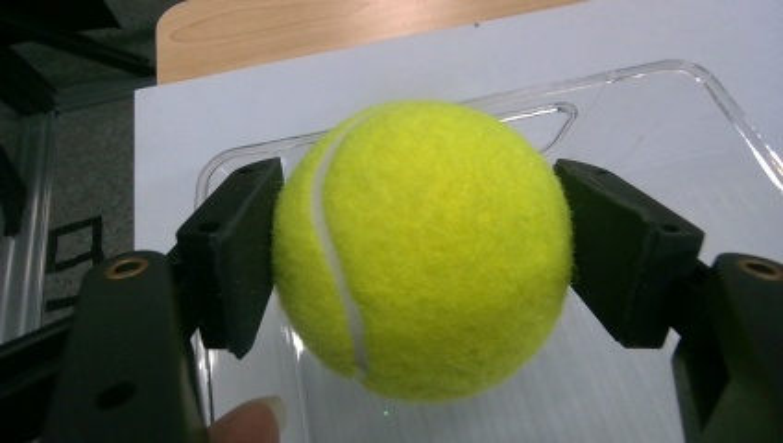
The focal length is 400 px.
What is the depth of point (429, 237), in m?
0.079
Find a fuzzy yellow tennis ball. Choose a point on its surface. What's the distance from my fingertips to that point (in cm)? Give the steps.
Where the fingertips would meet: pixel (409, 204), depth ≈ 10.8 cm
Fuzzy yellow tennis ball: pixel (421, 246), depth ≈ 7.9 cm
Ahead = object depth - fingertip depth = 7.9 - 10.8 = -2.9 cm
Right of the fingertips ≈ 0.1 cm
Down from the fingertips ≈ 0.9 cm
Distance = √(ahead² + right² + down²) = √((-2.9)² + 0.1² + 0.9²) = 3.0 cm
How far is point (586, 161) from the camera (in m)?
0.196
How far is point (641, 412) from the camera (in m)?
0.151
